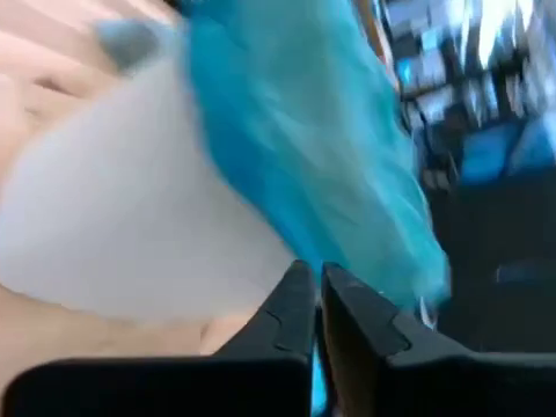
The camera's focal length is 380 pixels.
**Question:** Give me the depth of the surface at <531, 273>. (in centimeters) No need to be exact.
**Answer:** Approximately 176 cm.

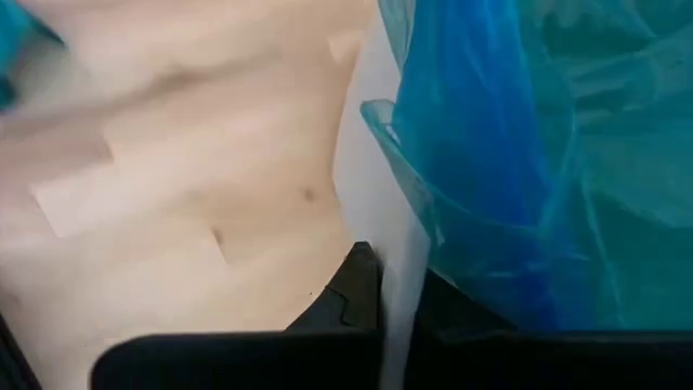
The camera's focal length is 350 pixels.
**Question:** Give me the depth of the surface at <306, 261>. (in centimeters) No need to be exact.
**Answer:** Approximately 35 cm.

